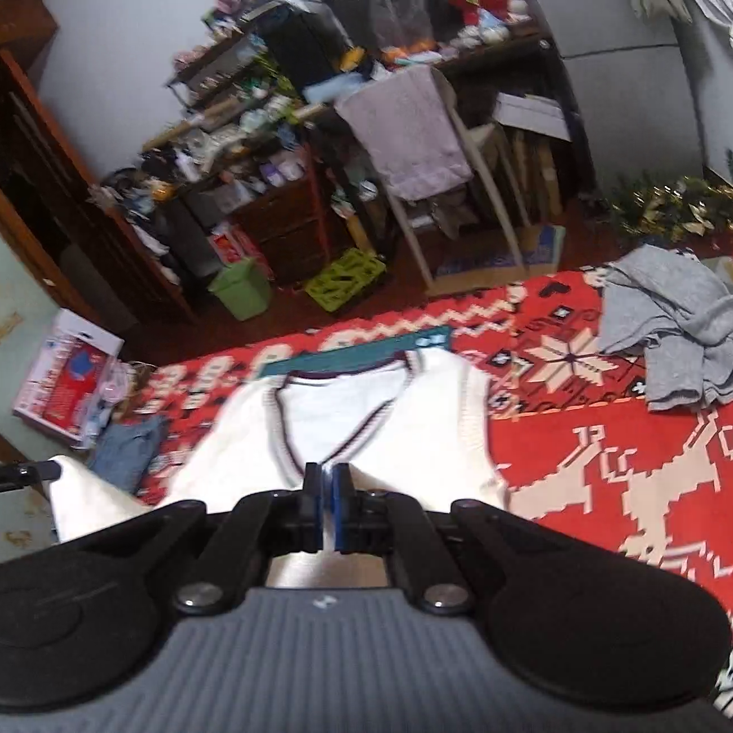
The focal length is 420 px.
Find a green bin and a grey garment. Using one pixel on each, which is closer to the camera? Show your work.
Green bin: at (241, 286), depth ≈ 195.2 cm
Grey garment: at (673, 288), depth ≈ 28.5 cm
Comparison: 28.5 < 195.2
Closer to the camera: grey garment
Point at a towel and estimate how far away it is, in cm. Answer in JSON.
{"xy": [397, 115], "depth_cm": 97.3}
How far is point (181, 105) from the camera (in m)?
1.831
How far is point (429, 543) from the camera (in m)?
0.073
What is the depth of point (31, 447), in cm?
142.6
